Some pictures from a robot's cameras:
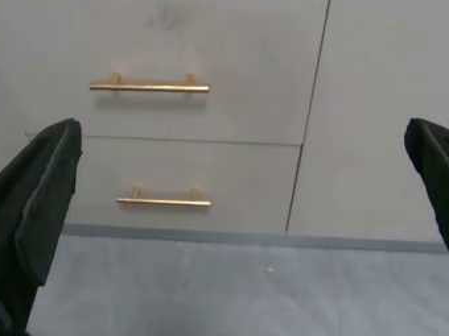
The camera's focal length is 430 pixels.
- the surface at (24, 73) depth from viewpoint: 55.8cm
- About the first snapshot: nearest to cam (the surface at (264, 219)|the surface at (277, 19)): the surface at (277, 19)
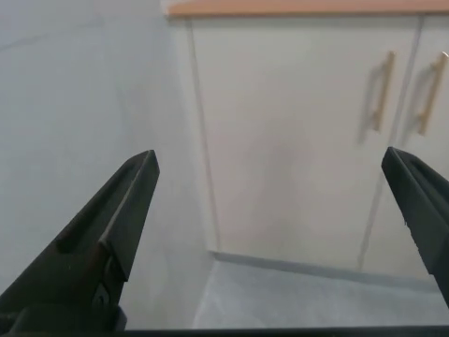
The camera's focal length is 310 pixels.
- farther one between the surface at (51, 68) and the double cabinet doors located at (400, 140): the double cabinet doors located at (400, 140)
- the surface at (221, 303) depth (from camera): 89.3cm
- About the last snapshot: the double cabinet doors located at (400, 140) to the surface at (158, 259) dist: 55.3cm
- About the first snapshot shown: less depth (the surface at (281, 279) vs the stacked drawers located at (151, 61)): the stacked drawers located at (151, 61)
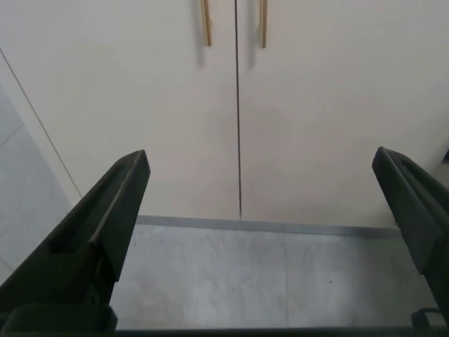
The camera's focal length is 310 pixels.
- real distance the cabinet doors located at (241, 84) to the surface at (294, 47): 10.7cm
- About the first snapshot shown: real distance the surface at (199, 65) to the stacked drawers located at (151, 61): 6.3cm
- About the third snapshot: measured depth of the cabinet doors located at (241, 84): 52.2cm
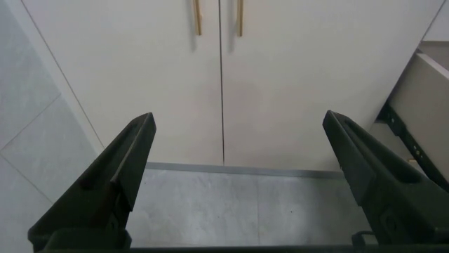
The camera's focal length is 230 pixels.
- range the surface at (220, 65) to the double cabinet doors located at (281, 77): 14.7cm
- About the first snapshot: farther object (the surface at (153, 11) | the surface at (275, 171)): the surface at (275, 171)
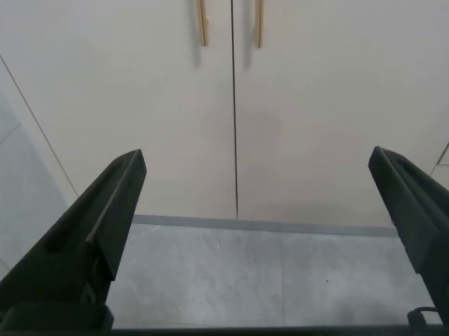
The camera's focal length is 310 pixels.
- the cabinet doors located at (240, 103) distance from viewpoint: 54.7cm
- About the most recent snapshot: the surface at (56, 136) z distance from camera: 63.7cm
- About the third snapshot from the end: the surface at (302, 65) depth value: 48.8cm
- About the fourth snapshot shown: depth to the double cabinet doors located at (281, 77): 53.4cm
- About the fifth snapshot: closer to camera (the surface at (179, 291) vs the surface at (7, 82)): the surface at (7, 82)
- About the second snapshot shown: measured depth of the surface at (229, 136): 68.4cm
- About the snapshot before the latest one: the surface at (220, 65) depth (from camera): 52.4cm
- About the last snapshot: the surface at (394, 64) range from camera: 47.0cm
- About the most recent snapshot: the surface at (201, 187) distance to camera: 70.4cm
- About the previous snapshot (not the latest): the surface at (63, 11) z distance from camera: 46.0cm
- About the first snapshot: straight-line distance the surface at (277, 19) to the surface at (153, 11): 14.5cm
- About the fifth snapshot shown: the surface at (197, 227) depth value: 87.8cm
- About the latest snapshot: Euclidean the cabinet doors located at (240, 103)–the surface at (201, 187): 24.1cm
